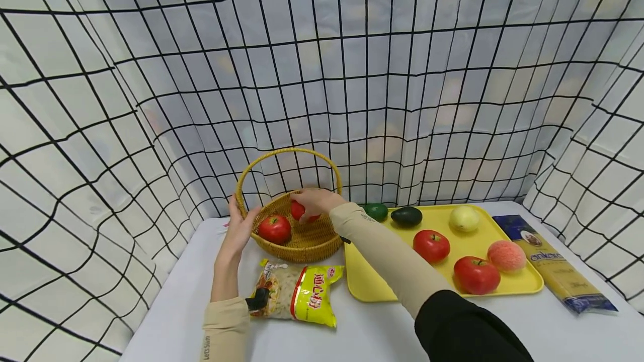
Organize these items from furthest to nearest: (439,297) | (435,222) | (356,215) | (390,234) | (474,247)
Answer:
(435,222) > (474,247) > (356,215) > (390,234) > (439,297)

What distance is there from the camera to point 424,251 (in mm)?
562

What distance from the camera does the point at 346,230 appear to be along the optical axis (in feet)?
1.427

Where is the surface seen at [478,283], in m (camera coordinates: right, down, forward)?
(0.290, 0.228, 0.491)

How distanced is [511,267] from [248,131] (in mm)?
704

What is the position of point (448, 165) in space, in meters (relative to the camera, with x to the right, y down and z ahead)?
(0.336, -0.049, 0.715)

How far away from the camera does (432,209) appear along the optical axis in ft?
2.280

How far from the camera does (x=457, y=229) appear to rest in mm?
652

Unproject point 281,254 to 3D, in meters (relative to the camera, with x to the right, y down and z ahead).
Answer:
(-0.124, 0.197, 0.583)

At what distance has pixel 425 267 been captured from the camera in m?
0.331

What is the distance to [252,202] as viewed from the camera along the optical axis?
2.554ft

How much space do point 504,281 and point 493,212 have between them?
254mm

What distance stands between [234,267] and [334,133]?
40.7cm

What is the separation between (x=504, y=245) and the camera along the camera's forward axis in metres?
0.548

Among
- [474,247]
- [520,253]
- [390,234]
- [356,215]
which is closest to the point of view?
[390,234]

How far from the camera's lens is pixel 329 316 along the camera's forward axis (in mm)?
477

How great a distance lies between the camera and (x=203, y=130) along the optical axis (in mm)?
625

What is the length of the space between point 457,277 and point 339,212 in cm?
30.2

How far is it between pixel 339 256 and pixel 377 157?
0.319 meters

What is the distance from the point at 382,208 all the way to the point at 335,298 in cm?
30.7

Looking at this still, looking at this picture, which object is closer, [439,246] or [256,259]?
[439,246]

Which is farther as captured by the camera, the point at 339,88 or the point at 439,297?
the point at 339,88

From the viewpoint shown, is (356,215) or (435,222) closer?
(356,215)
